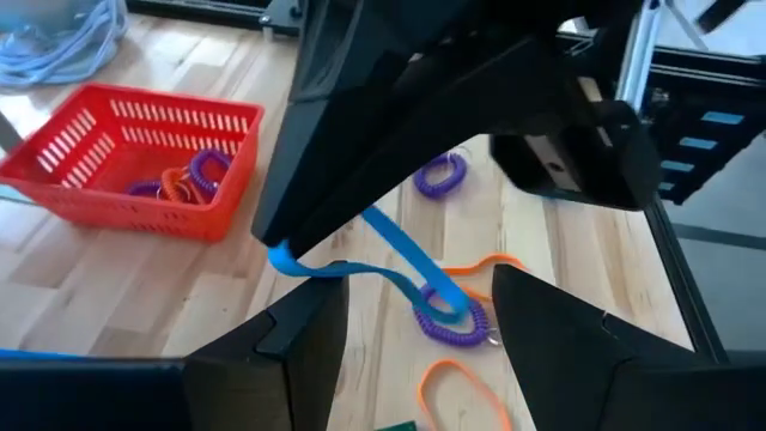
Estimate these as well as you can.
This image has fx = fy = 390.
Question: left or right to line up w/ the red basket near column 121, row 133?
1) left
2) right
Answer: 1)

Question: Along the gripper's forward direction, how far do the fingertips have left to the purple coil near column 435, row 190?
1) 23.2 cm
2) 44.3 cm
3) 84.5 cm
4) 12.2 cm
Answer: 1)

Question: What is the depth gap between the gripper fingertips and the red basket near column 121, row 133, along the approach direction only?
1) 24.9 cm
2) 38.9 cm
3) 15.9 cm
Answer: 1)

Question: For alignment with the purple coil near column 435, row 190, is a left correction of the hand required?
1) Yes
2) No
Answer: 2)

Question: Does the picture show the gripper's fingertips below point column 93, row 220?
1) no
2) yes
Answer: 2)

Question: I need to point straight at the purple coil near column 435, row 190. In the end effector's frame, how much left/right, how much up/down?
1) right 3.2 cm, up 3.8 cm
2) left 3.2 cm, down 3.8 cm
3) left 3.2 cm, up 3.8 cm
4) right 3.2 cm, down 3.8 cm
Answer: 4)

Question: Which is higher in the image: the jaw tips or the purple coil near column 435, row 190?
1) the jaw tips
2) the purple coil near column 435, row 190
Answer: 2)

